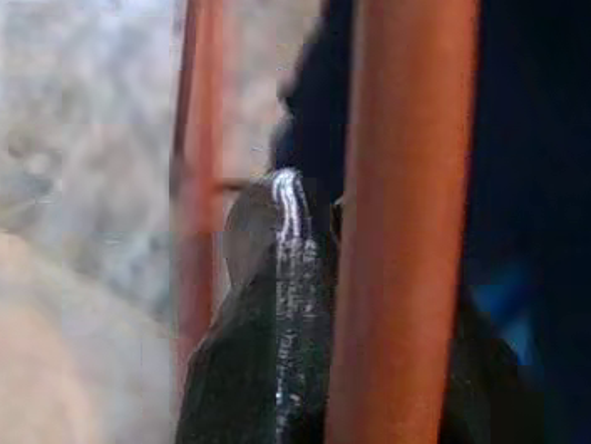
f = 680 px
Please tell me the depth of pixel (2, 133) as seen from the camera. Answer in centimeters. roughly 93.9 centimeters
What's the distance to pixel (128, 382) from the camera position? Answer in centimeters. roughly 78.2 centimeters
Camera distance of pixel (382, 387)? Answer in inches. roughly 2.2 inches
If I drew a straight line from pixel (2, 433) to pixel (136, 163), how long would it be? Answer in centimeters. roughly 38.9 centimeters
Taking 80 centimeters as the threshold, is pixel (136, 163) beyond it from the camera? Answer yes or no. yes
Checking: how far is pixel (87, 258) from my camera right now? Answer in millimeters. roughly 856 millimeters
